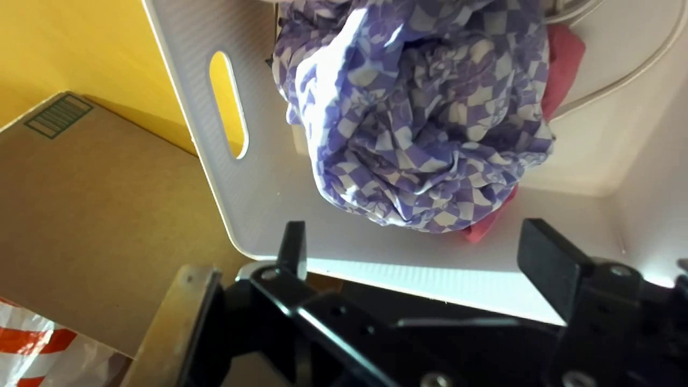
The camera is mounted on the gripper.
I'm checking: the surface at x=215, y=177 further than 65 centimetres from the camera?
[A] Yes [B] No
[B] No
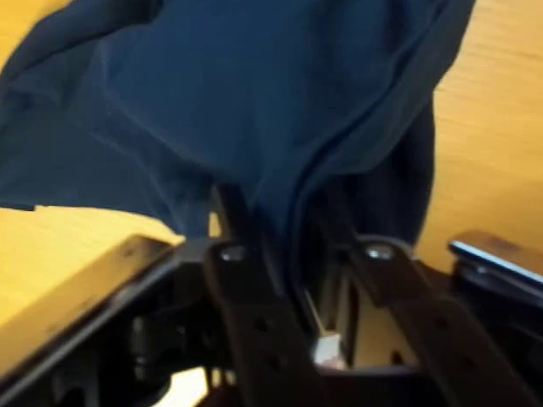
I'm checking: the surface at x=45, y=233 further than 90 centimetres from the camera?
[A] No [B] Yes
[A] No
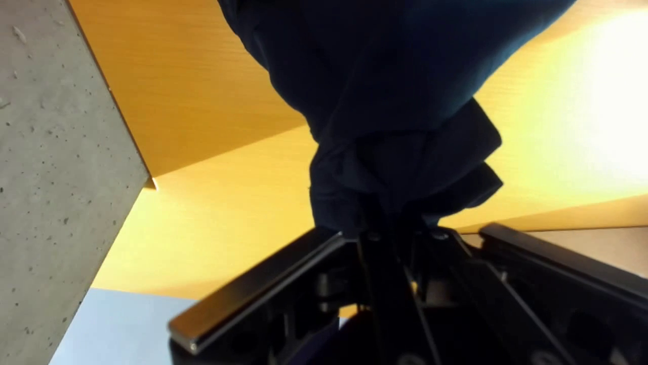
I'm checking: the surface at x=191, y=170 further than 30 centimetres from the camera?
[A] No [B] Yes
[B] Yes
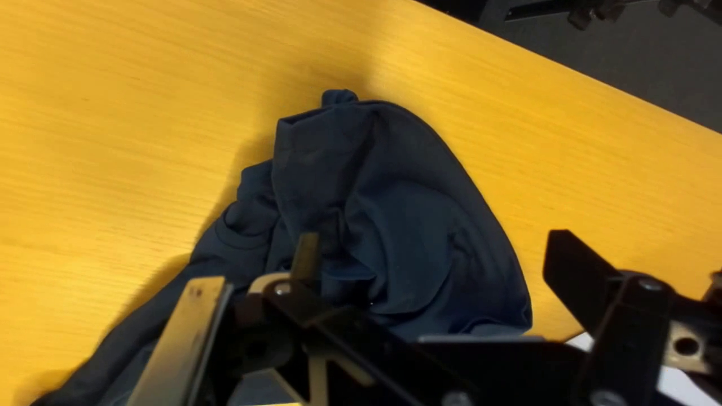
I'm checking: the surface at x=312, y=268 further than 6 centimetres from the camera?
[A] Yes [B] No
[A] Yes
